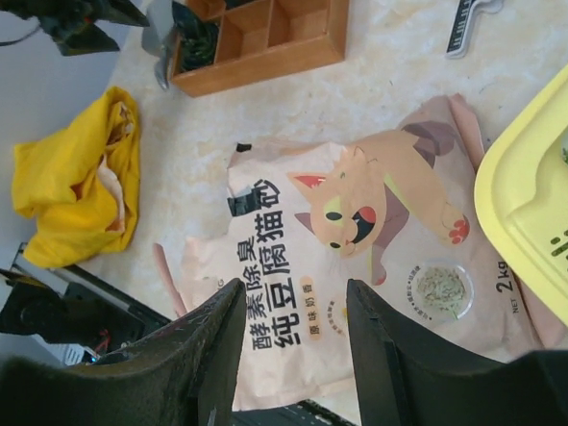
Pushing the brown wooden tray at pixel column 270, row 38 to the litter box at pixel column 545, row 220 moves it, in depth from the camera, closer
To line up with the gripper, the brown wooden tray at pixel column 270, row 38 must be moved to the right in this image.
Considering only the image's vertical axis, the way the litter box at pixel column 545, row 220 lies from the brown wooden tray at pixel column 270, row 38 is down.
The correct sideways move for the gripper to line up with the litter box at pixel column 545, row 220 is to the right.
